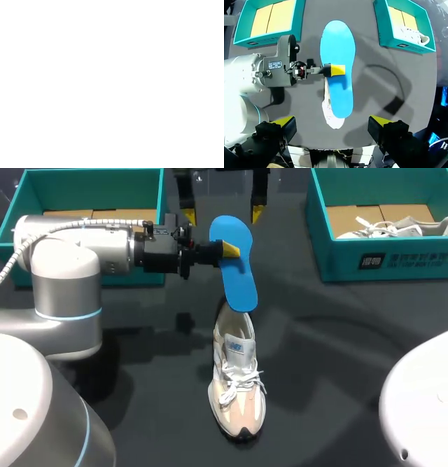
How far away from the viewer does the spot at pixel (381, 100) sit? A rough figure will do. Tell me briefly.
The spot at pixel (381, 100) sits about 20 in away.
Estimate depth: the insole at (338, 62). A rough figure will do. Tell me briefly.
Estimated at 9 in.
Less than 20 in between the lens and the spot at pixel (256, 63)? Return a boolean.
True
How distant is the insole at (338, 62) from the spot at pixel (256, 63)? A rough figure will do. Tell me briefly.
I get 7 in.
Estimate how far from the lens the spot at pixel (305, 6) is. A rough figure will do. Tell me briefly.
Somewhere near 17 in.
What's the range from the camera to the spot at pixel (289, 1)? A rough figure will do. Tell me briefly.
16 in.
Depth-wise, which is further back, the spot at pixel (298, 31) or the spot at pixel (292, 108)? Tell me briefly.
The spot at pixel (292, 108), I'd say.
